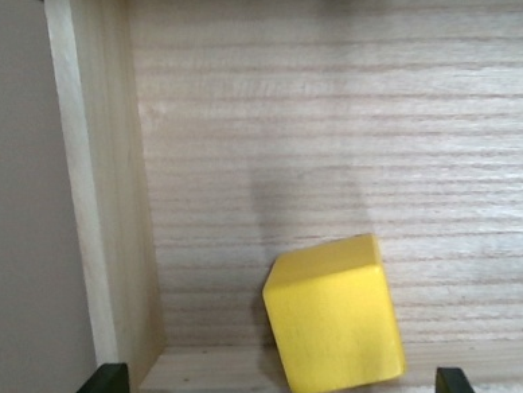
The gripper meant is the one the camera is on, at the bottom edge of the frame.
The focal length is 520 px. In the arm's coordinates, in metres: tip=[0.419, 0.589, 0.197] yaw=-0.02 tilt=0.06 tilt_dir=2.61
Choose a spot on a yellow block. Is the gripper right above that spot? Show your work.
Yellow block: at (328, 306)
Going straight down, the gripper lands at: (299, 331)
Gap right in the picture ≈ 0.012 m
Gap up in the picture ≈ 0.010 m
Picture right, in the arm's axes = (cos(yaw), sin(yaw)) = (cos(-0.02), sin(-0.02)) = (1.000, -0.020)
Picture up, in the arm's axes = (-sin(yaw), cos(yaw)) = (0.020, 1.000)
Move = gap right × picture right + gap up × picture up = 0.012 × (1.000, -0.020) + 0.010 × (0.020, 1.000) = (0.012, 0.010) m
New position = tip + move = (0.419, 0.589) + (0.012, 0.010) = (0.431, 0.599) m
Length of the move = √(0.012² + 0.010²) = 0.016 m
Lined up (within 0.02 m)? 0.016 < 0.02, so yes
